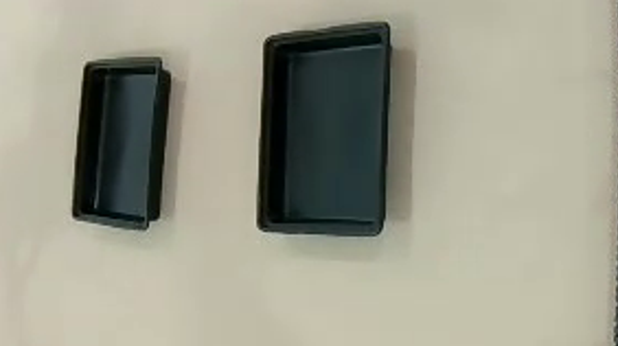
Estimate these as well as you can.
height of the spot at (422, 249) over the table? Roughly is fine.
0 millimetres.
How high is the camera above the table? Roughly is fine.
616 millimetres.
